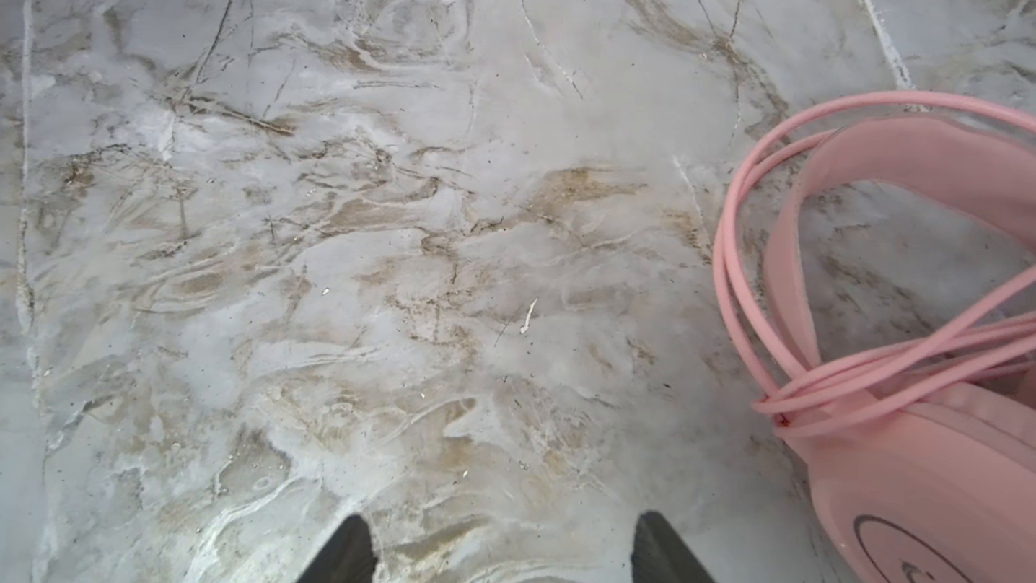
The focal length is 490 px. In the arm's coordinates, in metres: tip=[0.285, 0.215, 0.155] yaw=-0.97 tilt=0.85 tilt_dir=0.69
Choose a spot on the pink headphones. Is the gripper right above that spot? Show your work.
Pink headphones: at (1030, 553)
Spot straight below the gripper: (530, 499)
Error right in the picture ≈ 0.133 m
Error up in the picture ≈ -0.009 m
Picture right, in the arm's axes = (cos(yaw), sin(yaw)) = (cos(-0.97), sin(-0.97)) = (0.565, -0.825)
Picture up, in the arm's axes = (-sin(yaw), cos(yaw)) = (0.825, 0.565)
Move = error right * picture right + error up * picture up = 0.133 * (0.565, -0.825) + (-0.009) * (0.825, 0.565) = (0.068, -0.115) m
Goal = tip + move = (0.285, 0.215) + (0.068, -0.115) = (0.353, 0.100) m
Distance to move = sqrt(0.068^2 + (-0.115)^2) = 0.134 m
Lined up (within 0.02 m)? 0.134 >= 0.02, so no
